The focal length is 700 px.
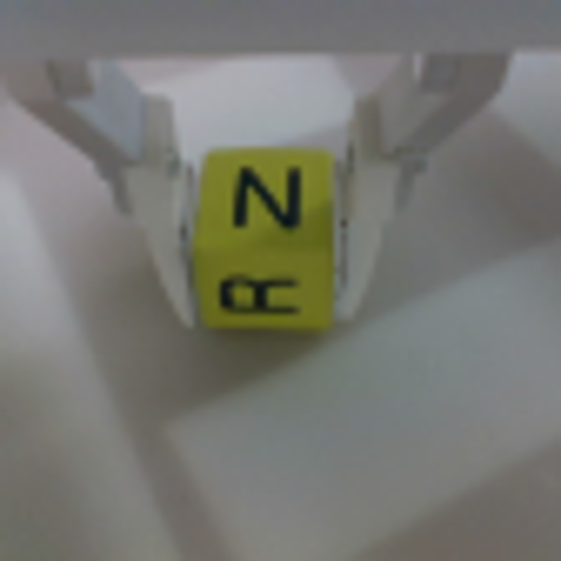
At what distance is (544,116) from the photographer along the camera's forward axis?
0.792 ft

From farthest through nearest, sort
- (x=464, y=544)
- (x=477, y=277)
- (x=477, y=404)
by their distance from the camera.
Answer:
(x=477, y=277) > (x=477, y=404) > (x=464, y=544)

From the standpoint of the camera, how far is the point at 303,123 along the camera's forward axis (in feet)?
0.785

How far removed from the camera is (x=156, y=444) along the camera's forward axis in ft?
0.554

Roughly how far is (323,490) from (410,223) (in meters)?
0.087

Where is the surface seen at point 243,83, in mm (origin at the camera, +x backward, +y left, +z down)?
(-252, 16, -71)

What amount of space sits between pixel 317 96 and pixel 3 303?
0.126 metres

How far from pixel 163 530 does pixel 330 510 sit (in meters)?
0.037

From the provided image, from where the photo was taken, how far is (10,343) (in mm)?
186

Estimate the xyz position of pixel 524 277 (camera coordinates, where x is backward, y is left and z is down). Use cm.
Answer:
(-19.9, -6.7, -0.1)

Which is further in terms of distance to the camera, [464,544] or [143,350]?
[143,350]

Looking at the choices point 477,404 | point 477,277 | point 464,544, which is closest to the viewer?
point 464,544

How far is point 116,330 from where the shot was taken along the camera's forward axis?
18.9 centimetres

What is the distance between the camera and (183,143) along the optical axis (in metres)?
0.233

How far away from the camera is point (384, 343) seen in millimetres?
185

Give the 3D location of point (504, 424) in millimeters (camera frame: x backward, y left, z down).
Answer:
(-171, -53, 35)

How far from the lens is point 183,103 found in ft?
0.805

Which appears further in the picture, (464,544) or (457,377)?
(457,377)

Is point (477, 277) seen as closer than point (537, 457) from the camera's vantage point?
No

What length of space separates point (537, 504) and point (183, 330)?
0.096 metres

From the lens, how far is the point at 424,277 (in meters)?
0.199

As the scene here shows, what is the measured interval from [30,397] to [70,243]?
0.166ft

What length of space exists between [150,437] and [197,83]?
0.136 metres
